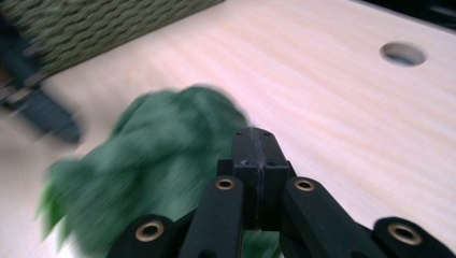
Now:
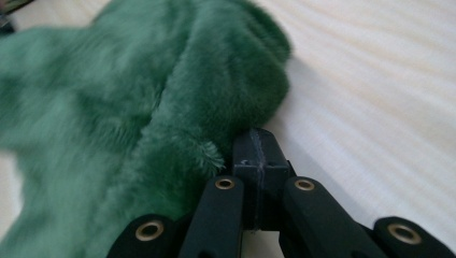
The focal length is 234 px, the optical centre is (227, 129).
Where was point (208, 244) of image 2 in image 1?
on the gripper
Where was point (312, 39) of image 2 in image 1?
[279, 118]
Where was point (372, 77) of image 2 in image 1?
[319, 147]
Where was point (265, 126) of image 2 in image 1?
hidden
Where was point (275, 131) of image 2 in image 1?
hidden
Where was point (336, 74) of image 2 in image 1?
[296, 144]
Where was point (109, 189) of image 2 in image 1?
hidden
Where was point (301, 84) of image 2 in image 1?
hidden
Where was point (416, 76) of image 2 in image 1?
[345, 147]
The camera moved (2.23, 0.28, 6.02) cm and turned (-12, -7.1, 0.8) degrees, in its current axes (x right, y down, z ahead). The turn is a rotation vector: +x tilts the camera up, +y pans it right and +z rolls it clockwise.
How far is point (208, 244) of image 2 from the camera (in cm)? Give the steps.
In image 1: it moves with the camera, so can't triangulate
Depth by eye ≈ 4.9 cm
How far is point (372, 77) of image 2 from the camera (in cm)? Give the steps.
In image 1: (319, 147)
Lens distortion: small
Without the rotation = (319, 147) rotated by (12, 7.1, -0.8) degrees = (355, 96)
Shift in y = 96 − 77 = 19 px
Pixels from centre = 96 − 129 = -33 px
Depth = (focal length × move down − pixels from centre × move ahead) ÷ shift = (234 × 0.28 − (-33) × 6.02) ÷ 19 = (65.52 − (-198.66)) ÷ 19 = 264.18 ÷ 19 = 13.9 cm
